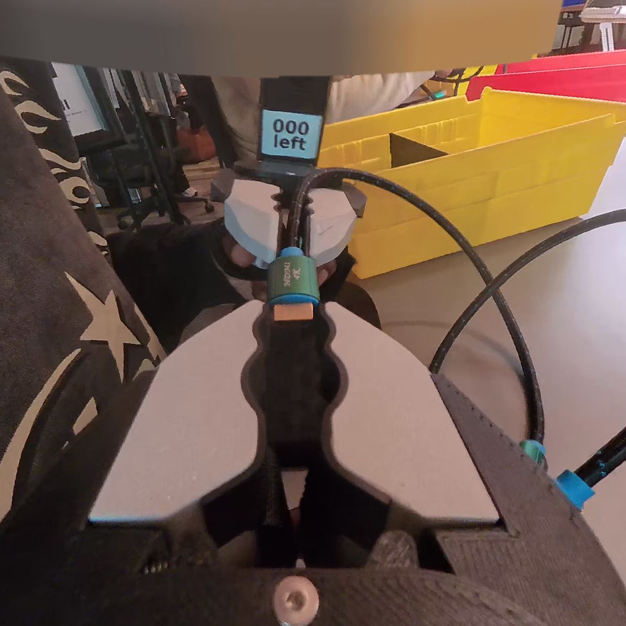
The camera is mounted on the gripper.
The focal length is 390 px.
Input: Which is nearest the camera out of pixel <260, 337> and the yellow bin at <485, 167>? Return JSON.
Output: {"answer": "pixel <260, 337>"}
